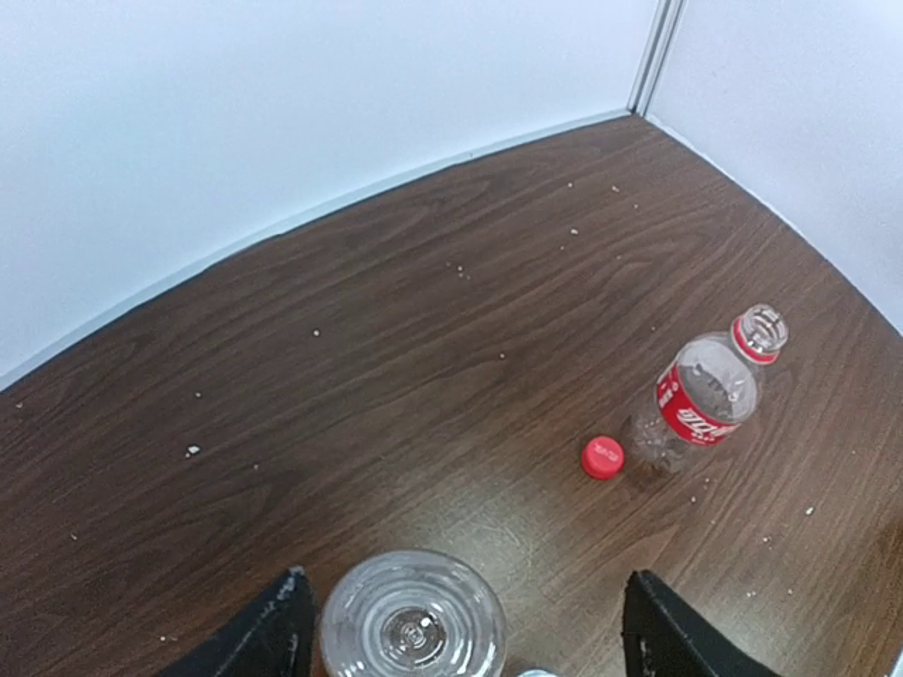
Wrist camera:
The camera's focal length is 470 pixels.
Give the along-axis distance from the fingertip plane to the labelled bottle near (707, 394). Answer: 15.7 cm
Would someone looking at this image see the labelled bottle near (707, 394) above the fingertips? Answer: Yes
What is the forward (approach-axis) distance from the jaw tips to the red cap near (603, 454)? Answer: 20.5 cm
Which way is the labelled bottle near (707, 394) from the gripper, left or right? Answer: Right
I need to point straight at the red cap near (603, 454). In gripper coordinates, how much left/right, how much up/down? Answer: Right: 9.7 cm and down: 11.4 cm
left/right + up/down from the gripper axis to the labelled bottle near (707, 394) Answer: Right: 13.8 cm and down: 3.8 cm
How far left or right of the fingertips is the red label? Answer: Right: 13.4 cm
